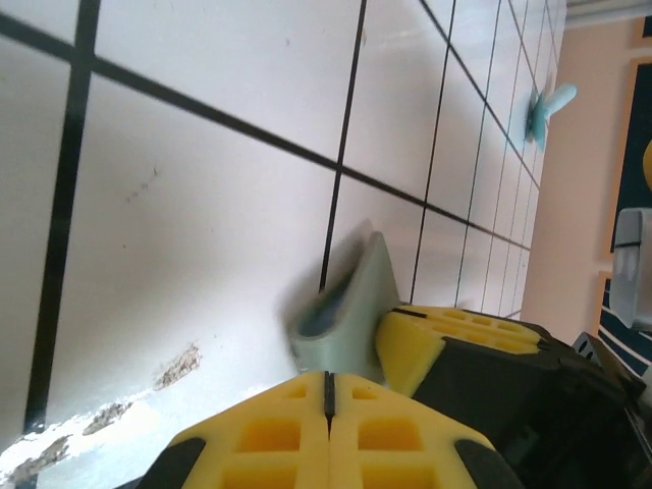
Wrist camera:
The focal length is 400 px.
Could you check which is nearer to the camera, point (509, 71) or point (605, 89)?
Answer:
point (509, 71)
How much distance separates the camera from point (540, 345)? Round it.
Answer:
16 cm
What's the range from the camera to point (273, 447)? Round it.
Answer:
7 cm
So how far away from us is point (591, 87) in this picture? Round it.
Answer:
67 cm
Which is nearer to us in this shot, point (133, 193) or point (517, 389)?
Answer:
point (133, 193)
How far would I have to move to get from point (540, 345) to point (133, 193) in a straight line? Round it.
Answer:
16 cm
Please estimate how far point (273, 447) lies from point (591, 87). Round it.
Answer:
81 cm
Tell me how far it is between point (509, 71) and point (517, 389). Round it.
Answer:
35 cm
